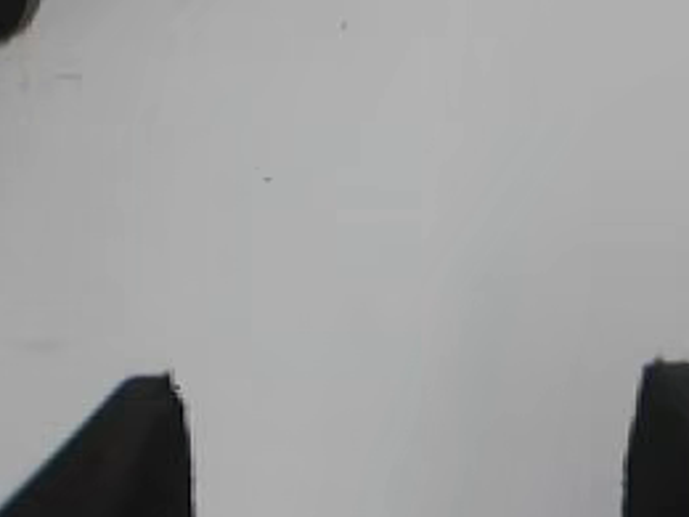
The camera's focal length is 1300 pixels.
Estimate depth: the spot at pixel (x=253, y=425).
a) 0.596 m
b) 0.341 m
Answer:
b
Estimate depth: the spot at pixel (x=663, y=178).
a) 0.365 m
b) 0.204 m
Answer:
a
Estimate depth: the spot at pixel (x=637, y=51).
a) 0.186 m
b) 0.565 m
c) 0.269 m
d) 0.390 m
Answer:
d
Estimate depth: the spot at pixel (x=573, y=467).
a) 0.506 m
b) 0.324 m
c) 0.207 m
d) 0.791 m
Answer:
b
Estimate depth: the spot at pixel (x=303, y=62).
a) 0.402 m
b) 0.210 m
Answer:
a
Estimate depth: the spot at pixel (x=531, y=49).
a) 0.395 m
b) 0.808 m
Answer:
a
Quick one: depth of the spot at pixel (x=321, y=155)?
a) 0.383 m
b) 0.133 m
c) 0.226 m
Answer:
a
Length of the straight line joining the spot at pixel (x=531, y=49) and the spot at pixel (x=637, y=51)?
a) 0.004 m
b) 0.032 m
c) 0.008 m
d) 0.016 m
Answer:
b
